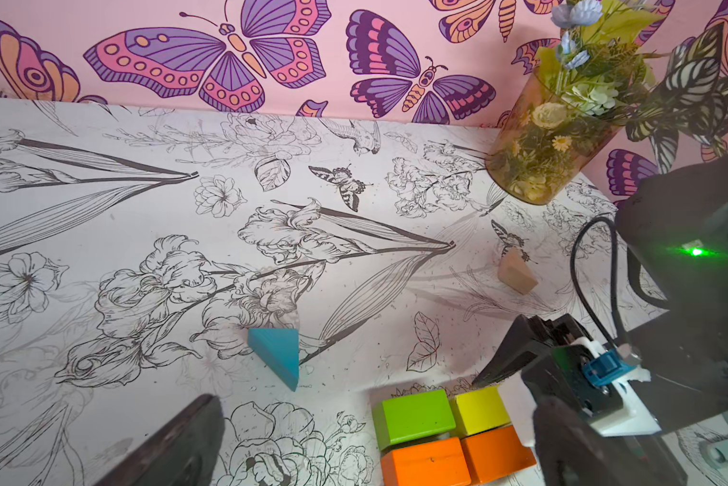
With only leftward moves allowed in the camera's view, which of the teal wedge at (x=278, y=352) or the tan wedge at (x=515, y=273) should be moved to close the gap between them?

the tan wedge

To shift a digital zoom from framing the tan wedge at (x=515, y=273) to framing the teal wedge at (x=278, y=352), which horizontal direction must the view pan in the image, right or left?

left

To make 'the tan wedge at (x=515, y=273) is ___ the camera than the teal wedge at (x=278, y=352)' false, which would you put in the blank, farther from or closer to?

closer to

